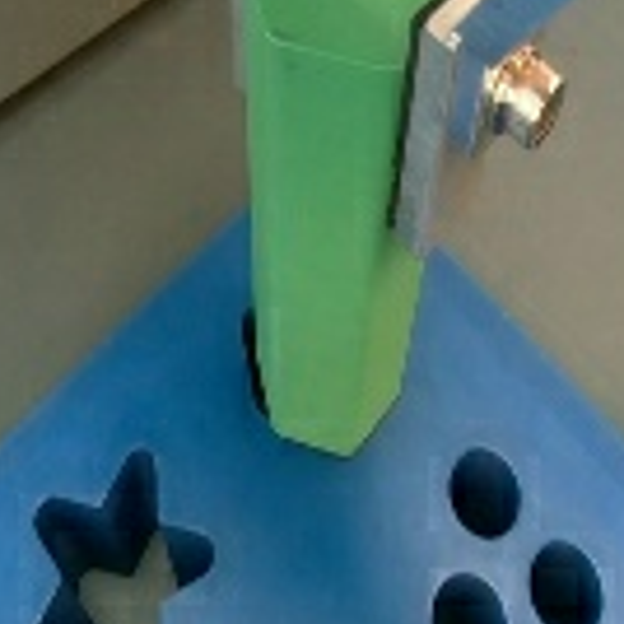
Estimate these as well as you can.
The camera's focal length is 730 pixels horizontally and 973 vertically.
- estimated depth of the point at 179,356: 20.8 cm
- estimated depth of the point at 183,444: 19.7 cm
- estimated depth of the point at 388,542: 18.9 cm
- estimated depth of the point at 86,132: 30.0 cm
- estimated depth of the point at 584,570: 19.2 cm
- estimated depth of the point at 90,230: 28.2 cm
